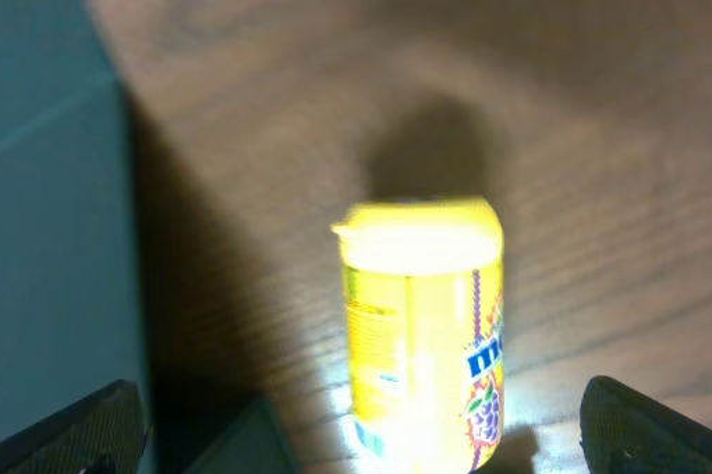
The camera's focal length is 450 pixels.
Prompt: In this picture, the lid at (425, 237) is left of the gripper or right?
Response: right

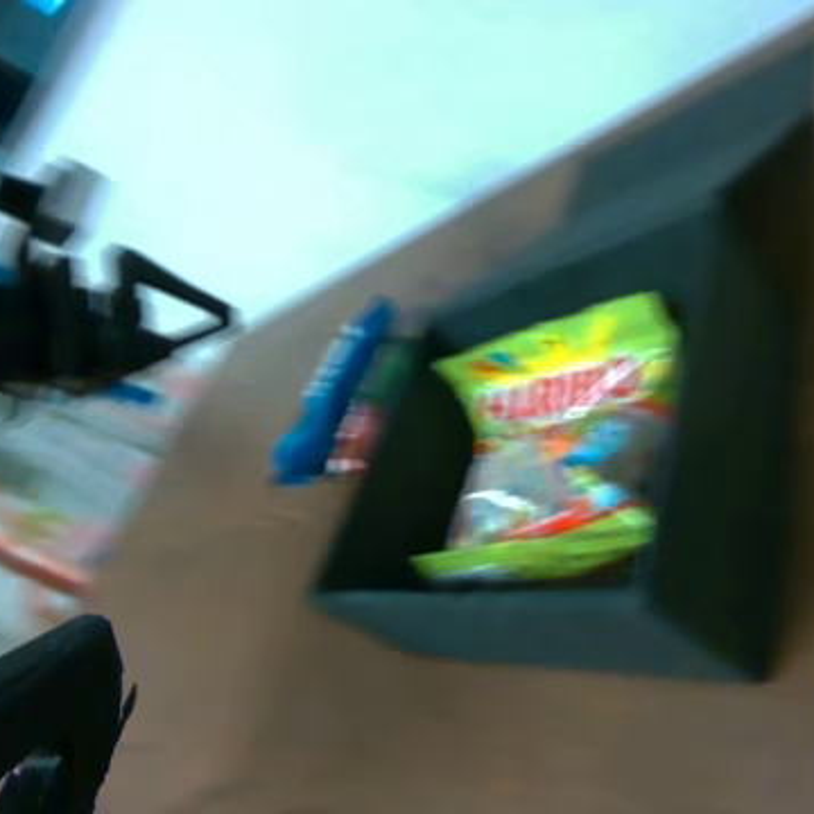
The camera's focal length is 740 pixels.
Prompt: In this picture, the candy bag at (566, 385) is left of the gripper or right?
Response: right

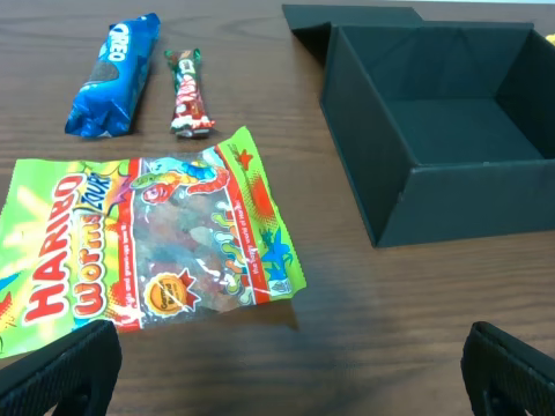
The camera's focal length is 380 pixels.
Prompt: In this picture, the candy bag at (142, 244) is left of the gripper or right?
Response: left

